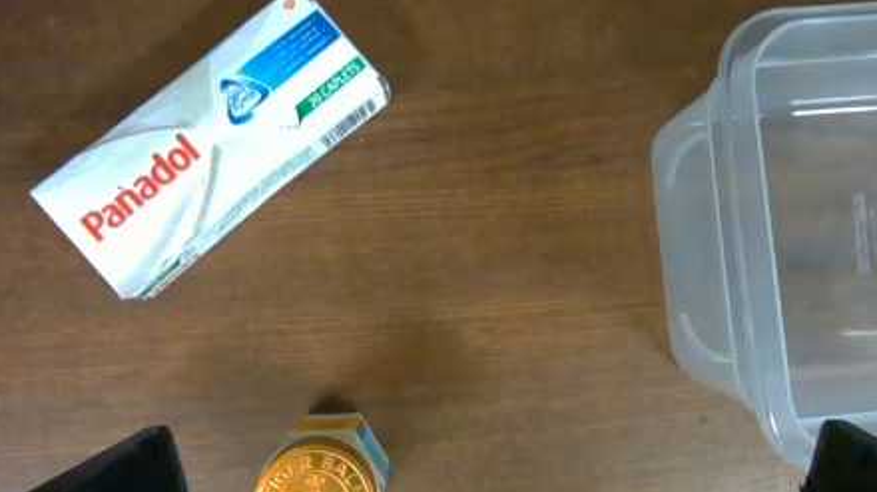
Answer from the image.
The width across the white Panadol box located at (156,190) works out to 5 cm.
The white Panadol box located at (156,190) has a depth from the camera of 23 cm.
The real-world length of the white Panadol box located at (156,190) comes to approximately 12 cm.
